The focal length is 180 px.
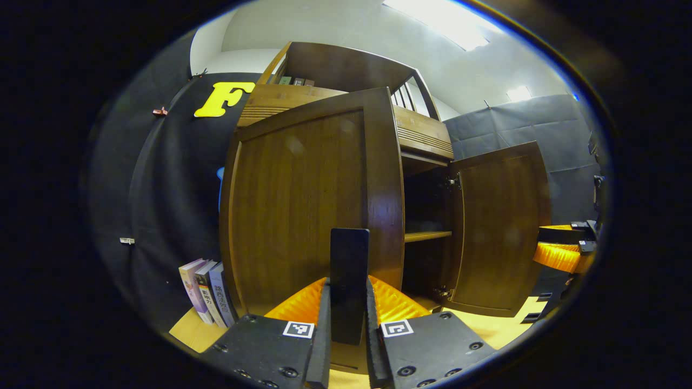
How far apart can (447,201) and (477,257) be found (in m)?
0.210

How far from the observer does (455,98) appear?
5.252 ft

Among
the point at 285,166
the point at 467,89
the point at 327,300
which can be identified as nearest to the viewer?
the point at 327,300

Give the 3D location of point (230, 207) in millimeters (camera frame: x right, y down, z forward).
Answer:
(-179, 20, 231)

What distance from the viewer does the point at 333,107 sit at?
0.185 m

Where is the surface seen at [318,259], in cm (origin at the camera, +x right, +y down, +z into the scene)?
(-2.6, 7.5, 16.8)

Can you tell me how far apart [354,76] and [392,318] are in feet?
3.027

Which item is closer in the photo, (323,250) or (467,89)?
(323,250)

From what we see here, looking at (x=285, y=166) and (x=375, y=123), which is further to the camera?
(x=285, y=166)

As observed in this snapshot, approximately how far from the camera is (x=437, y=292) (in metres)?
0.422

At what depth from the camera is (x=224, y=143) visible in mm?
612

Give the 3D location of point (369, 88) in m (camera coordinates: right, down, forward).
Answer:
(0.132, -0.633, 0.723)

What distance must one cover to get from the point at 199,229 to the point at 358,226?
2.456 ft

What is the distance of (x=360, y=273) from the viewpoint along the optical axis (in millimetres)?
112

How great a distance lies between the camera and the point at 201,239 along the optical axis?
21.12 inches

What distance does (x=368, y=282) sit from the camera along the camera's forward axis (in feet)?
0.378

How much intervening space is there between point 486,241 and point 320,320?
43.3 centimetres

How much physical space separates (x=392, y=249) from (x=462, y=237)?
0.373 meters

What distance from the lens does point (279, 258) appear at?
0.607ft

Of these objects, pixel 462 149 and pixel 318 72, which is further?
pixel 462 149

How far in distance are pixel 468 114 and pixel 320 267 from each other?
1.591 metres

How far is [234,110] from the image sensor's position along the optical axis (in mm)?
629

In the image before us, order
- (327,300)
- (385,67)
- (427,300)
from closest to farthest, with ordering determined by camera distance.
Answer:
(327,300)
(427,300)
(385,67)
